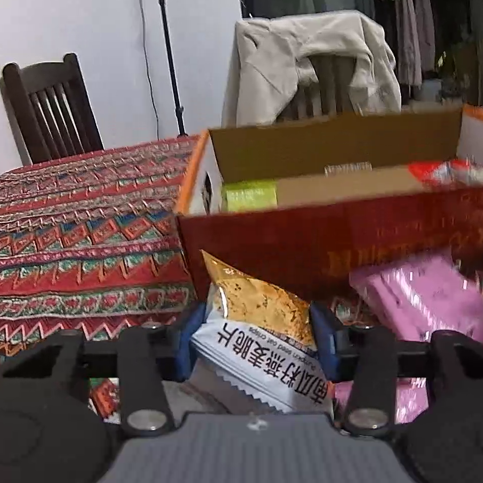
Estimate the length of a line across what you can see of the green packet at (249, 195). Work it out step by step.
Actual span ≈ 5.0 cm
Opposite edges: (223, 198), (276, 193)
Span in the image = √((276 − 223)² + (198 − 193)²) = 53 px
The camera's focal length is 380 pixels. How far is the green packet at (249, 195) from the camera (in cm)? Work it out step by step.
Depth = focal length × actual span ÷ span in the image = 380 × 5.0 ÷ 53 = 35.8 cm
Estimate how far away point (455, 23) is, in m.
3.081
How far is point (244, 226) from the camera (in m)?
0.222
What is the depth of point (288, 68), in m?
1.129
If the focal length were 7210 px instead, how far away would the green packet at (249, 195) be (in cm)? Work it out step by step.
Depth = focal length × actual span ÷ span in the image = 7210 × 5.0 ÷ 53 = 680.2 cm
